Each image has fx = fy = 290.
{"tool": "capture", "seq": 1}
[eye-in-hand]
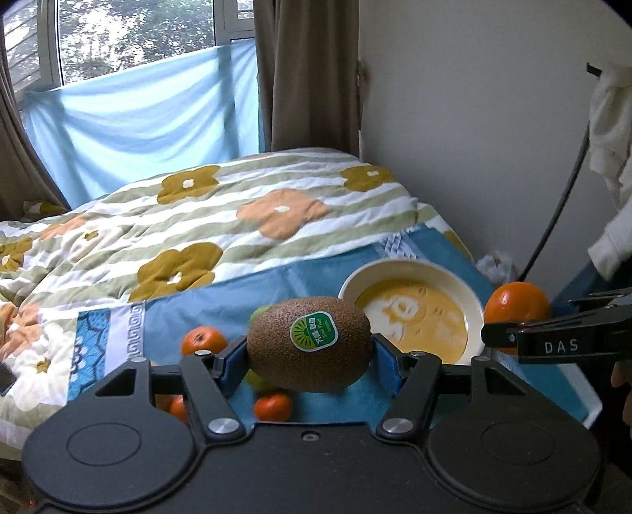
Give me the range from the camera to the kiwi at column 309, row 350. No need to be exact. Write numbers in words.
twelve centimetres

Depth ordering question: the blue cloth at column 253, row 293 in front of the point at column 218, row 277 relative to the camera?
yes

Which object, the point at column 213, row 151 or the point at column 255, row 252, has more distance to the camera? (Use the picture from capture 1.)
the point at column 213, row 151

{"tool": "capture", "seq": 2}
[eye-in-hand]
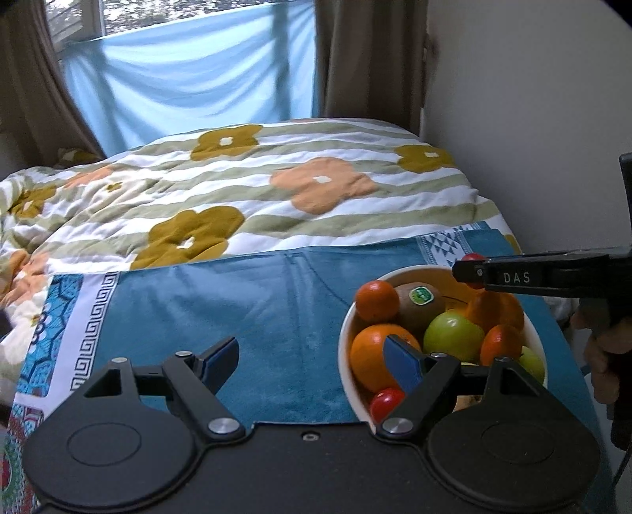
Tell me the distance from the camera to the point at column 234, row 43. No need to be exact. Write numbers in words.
one hundred four centimetres

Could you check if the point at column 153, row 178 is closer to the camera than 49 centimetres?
no

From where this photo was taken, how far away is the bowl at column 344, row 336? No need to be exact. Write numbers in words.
twenty-three centimetres

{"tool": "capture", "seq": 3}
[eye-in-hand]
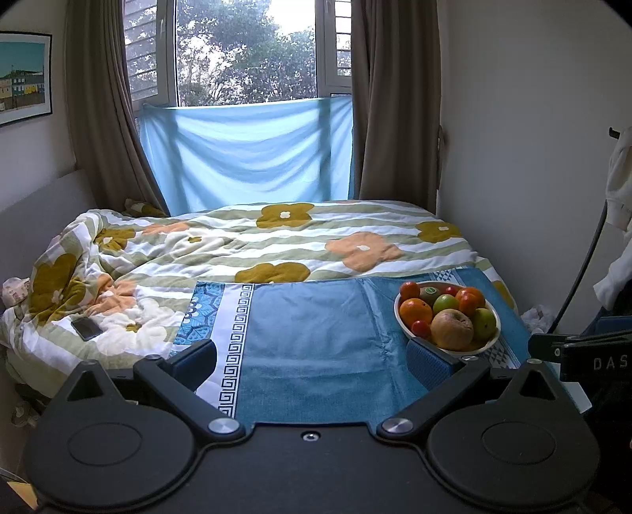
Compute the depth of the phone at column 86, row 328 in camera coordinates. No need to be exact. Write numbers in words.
seventy-four centimetres

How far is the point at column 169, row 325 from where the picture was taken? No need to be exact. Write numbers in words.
seventy-seven centimetres

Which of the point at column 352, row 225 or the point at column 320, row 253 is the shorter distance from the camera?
the point at column 320, row 253

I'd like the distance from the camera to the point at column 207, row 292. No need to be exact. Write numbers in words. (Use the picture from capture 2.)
thirty centimetres

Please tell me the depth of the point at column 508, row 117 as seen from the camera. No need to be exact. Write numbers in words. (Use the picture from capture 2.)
seventy centimetres

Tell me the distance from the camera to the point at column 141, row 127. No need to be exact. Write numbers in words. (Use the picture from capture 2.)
one hundred twenty-one centimetres

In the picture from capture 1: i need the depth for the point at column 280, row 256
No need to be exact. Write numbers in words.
seventy-nine centimetres

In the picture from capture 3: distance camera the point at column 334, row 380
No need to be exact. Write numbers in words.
forty centimetres

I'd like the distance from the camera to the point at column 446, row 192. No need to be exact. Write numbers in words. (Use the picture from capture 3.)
one hundred fifty-one centimetres

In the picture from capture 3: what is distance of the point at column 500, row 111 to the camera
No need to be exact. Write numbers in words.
ninety-one centimetres

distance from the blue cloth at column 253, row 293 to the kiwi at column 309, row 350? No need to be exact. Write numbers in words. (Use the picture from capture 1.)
thirty-one centimetres

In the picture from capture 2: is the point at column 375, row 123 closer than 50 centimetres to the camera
no

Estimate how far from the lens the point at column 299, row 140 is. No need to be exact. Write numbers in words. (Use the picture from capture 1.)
one hundred forty-three centimetres

